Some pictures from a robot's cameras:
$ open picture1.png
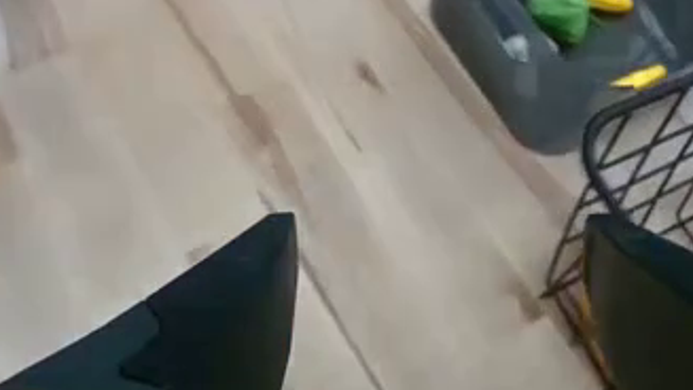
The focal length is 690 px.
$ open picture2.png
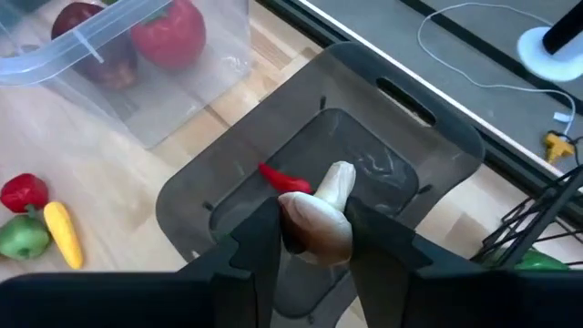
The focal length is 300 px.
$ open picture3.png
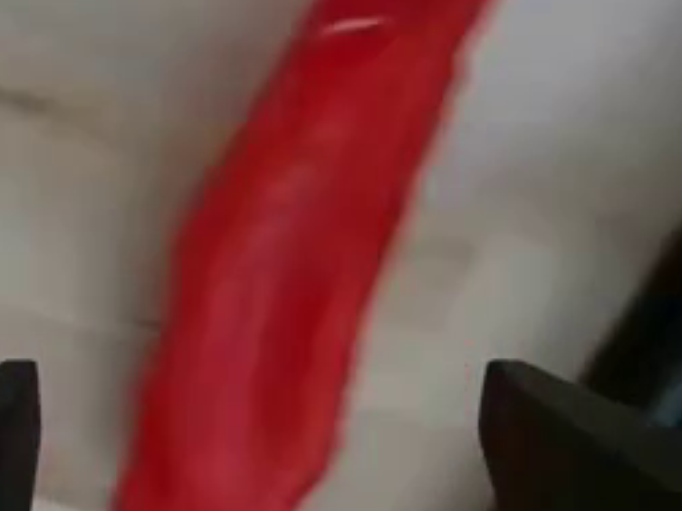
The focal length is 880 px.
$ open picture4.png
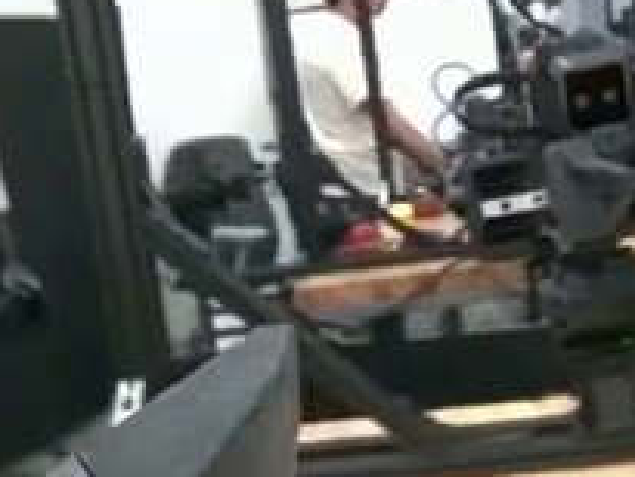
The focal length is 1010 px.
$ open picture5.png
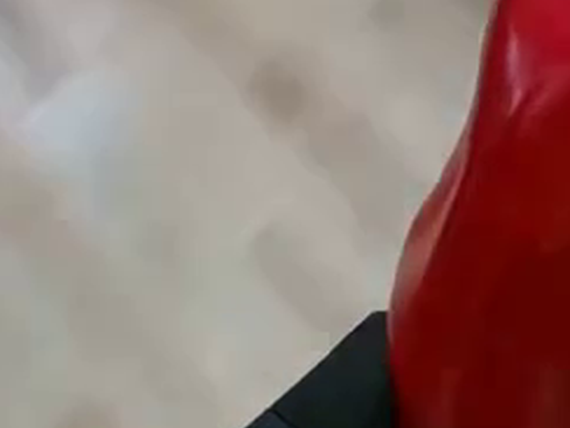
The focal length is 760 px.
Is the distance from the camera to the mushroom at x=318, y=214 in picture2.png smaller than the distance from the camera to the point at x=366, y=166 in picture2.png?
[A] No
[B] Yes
B
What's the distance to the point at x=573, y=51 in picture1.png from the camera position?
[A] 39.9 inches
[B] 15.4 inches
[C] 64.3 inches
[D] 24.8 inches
B
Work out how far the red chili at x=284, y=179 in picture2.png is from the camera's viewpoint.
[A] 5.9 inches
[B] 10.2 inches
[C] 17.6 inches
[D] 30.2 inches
B
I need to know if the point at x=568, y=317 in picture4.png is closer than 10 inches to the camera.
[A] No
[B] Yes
A
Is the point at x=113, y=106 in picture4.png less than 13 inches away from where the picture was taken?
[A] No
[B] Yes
A
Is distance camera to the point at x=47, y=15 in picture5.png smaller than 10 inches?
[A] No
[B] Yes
A
